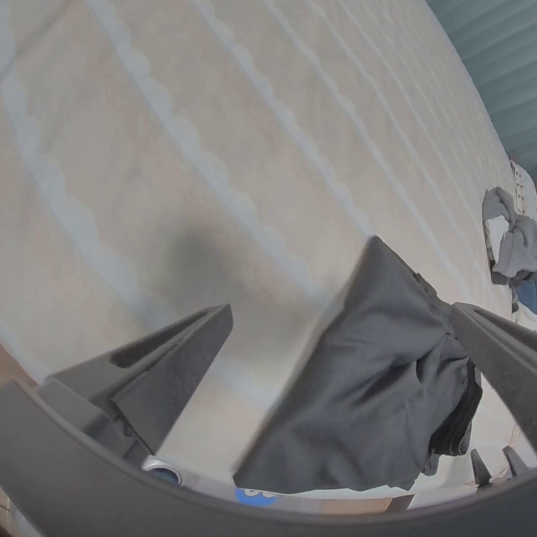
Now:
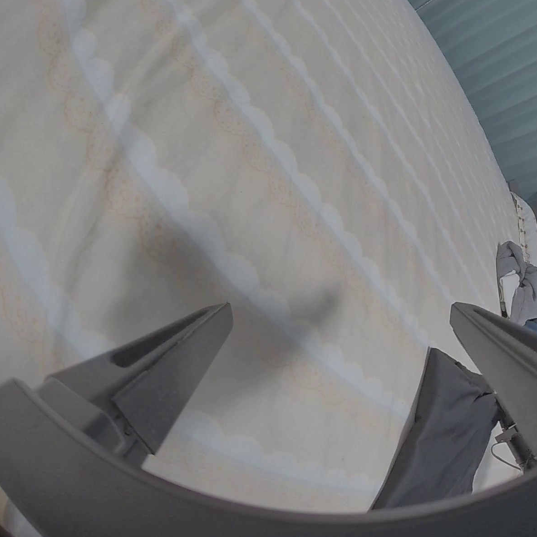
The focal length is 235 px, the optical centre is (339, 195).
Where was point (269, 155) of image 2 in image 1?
[192, 2]
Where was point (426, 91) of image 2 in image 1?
[399, 22]
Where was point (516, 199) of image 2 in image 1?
[514, 166]
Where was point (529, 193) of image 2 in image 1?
[530, 165]
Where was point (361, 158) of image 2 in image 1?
[293, 28]
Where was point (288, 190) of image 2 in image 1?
[202, 24]
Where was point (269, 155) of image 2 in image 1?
[192, 1]
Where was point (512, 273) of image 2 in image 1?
[500, 218]
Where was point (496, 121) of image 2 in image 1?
[495, 87]
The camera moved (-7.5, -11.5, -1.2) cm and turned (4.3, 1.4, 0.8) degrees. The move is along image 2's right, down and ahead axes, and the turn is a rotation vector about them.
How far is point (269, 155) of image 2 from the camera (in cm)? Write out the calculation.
In image 1: (192, 1)
Lens distortion: too large to triangulate
Depth ≈ 15.4 cm
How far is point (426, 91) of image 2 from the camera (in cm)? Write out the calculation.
In image 1: (399, 22)
Lens distortion: too large to triangulate
Depth ≈ 47.2 cm
